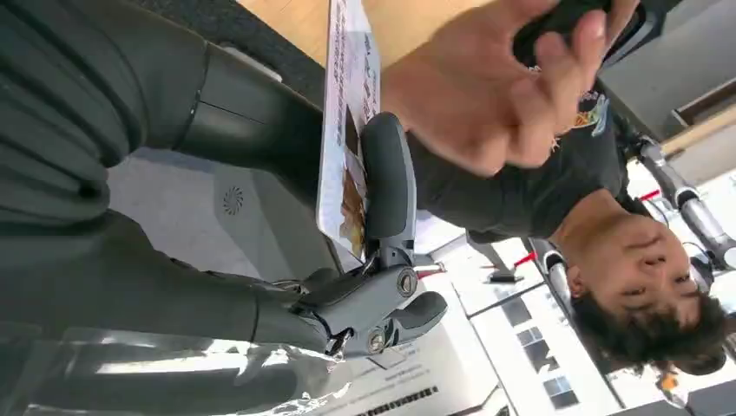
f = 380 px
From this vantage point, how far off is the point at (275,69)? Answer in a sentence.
The camera sees the point at (275,69) at a depth of 4.4 ft.
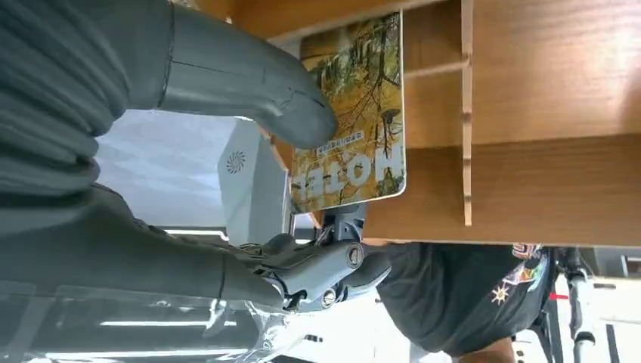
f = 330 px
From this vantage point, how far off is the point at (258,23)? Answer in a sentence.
The camera sees the point at (258,23) at a depth of 0.4 ft.
